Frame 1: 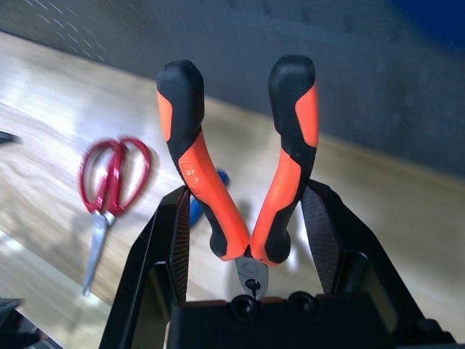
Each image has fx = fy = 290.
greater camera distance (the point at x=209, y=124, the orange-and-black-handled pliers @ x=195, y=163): The point at x=209, y=124.
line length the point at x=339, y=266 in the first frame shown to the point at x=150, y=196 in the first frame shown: 252 mm.
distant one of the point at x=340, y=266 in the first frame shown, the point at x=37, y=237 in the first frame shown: The point at x=37, y=237 in the first frame shown.
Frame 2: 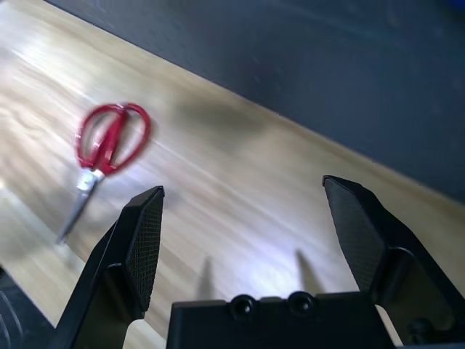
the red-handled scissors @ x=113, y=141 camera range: 319 mm.
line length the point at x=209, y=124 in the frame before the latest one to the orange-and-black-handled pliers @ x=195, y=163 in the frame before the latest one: 227 mm.
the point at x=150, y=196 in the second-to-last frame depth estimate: 308 mm.
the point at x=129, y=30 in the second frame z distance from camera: 361 mm.
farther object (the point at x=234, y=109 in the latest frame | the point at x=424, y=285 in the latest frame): The point at x=234, y=109 in the latest frame.
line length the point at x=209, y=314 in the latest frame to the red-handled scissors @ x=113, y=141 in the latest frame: 293 mm.
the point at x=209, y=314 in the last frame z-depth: 63 mm.
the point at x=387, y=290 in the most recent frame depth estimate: 84 mm.
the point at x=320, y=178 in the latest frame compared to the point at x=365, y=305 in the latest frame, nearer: The point at x=365, y=305 in the latest frame.
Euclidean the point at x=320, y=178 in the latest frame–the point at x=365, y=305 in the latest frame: 227 mm.
